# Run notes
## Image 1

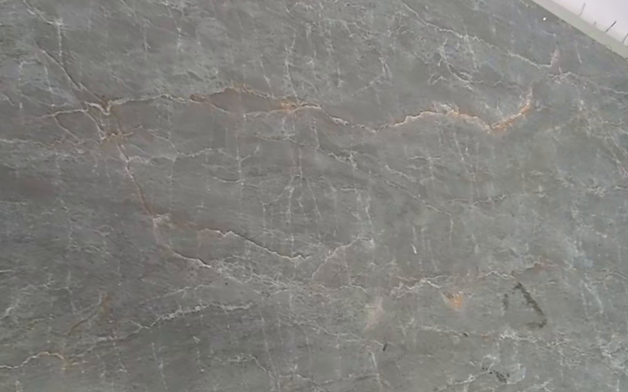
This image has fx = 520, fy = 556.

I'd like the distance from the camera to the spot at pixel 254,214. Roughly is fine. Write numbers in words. Three hundred thirty-two millimetres.
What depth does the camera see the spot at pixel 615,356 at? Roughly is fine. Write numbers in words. Four hundred eighty-three millimetres.
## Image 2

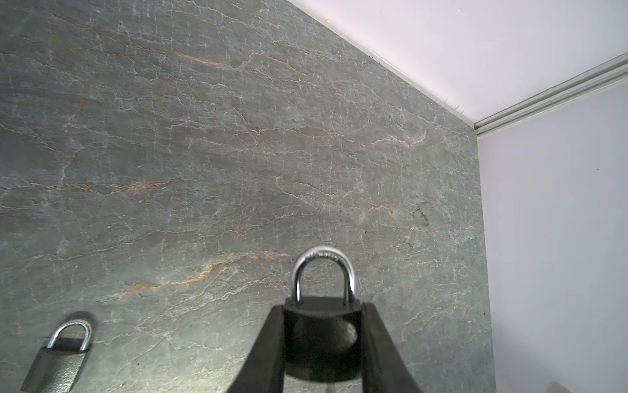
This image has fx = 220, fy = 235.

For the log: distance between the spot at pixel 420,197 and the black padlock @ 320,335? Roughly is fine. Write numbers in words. Four hundred thirty-three millimetres.
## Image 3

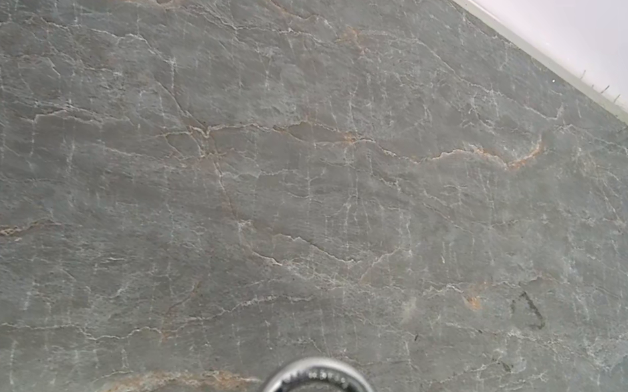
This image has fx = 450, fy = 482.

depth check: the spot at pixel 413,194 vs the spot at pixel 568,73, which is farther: The spot at pixel 568,73.
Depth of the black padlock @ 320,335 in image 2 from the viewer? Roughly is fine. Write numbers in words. Eighty-four millimetres.
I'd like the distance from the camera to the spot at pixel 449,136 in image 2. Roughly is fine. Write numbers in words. Five hundred fifty-seven millimetres.
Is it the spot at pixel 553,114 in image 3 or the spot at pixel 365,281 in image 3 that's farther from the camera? The spot at pixel 553,114 in image 3.
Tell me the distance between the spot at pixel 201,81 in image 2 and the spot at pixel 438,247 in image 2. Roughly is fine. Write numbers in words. Four hundred ninety-eight millimetres.
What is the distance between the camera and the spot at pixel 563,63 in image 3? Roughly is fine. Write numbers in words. Five hundred ninety-five millimetres.
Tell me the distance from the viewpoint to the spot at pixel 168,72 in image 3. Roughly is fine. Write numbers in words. Three hundred thirty-one millimetres.
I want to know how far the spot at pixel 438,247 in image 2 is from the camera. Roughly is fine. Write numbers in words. Four hundred fifty-six millimetres.
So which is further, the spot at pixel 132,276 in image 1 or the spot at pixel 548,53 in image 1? The spot at pixel 548,53 in image 1.
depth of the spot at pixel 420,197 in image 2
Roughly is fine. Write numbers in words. Four hundred sixty millimetres.
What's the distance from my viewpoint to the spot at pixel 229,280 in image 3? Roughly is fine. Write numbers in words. Three hundred seven millimetres.
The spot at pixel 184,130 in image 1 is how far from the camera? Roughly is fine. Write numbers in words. Three hundred twenty-five millimetres.
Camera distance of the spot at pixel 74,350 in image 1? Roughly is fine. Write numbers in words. Two hundred forty-nine millimetres.
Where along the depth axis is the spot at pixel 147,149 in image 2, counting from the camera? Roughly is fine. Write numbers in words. Two hundred fifty-three millimetres.
